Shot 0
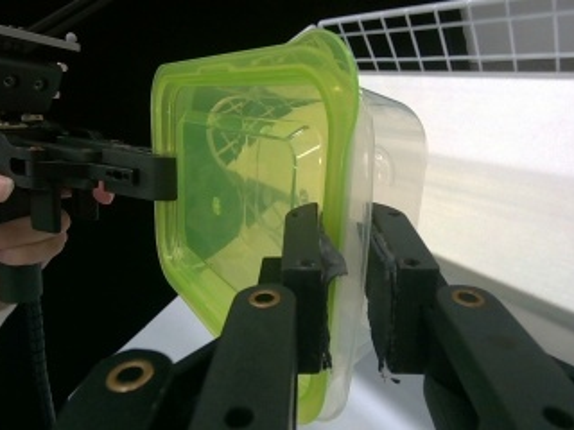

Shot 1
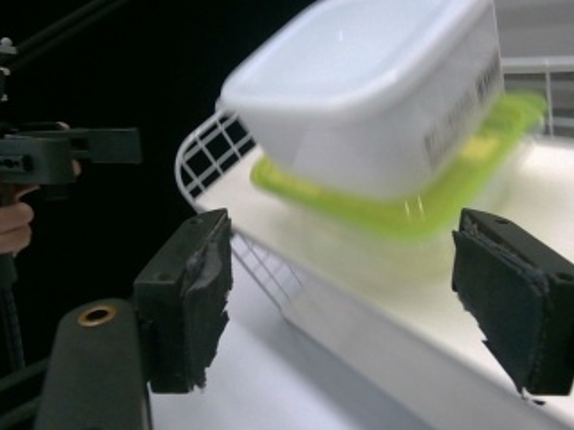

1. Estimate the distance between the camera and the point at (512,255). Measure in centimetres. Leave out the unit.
8
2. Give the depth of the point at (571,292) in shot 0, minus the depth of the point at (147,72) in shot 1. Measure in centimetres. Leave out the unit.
-79
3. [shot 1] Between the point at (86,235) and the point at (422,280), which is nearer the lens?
point at (422,280)
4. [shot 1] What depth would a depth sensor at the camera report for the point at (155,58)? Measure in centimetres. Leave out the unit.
109
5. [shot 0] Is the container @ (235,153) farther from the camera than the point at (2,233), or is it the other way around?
point at (2,233)
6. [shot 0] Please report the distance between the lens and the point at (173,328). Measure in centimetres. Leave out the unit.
54
